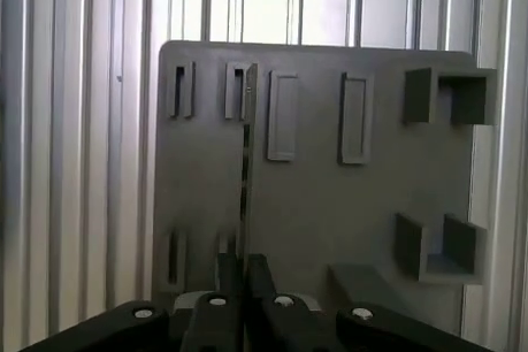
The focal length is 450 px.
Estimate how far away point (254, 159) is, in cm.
29.8
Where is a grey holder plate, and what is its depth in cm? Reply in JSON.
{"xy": [361, 140], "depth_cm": 28.7}
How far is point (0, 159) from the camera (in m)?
0.311
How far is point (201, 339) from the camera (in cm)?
9.0
